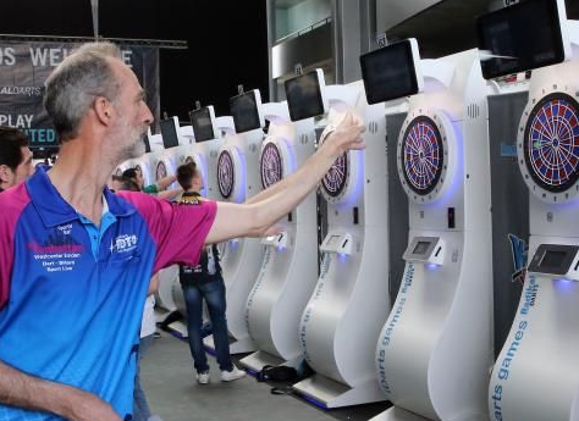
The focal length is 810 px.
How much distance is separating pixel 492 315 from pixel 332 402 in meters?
1.34

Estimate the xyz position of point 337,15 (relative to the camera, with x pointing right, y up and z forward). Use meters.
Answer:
(0.70, 2.82, 12.08)

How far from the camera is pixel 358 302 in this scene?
5466mm

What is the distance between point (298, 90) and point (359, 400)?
2363 millimetres

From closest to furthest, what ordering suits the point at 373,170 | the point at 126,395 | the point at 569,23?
the point at 126,395, the point at 569,23, the point at 373,170

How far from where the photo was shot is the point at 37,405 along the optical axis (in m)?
1.44

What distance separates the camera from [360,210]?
18.2 feet

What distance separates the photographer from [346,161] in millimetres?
5545

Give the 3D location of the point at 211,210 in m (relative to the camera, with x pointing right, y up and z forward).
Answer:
(-0.18, 0.00, 1.92)

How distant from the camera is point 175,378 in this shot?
6.51 metres

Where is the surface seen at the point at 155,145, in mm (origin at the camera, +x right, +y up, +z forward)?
(-1644, 785, 10173)

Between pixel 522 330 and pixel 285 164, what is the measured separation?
302 cm

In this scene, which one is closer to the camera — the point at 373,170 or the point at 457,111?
the point at 457,111

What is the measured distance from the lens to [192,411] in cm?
549

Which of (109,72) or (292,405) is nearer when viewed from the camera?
(109,72)

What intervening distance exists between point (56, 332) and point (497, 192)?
3.65 meters

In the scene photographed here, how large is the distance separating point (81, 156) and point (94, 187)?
7cm

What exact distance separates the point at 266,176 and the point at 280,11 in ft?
33.4

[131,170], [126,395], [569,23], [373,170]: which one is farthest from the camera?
[131,170]

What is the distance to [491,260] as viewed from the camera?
4.67m

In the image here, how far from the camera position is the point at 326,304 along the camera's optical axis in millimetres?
5655

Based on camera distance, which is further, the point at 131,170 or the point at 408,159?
the point at 131,170

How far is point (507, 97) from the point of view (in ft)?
15.3
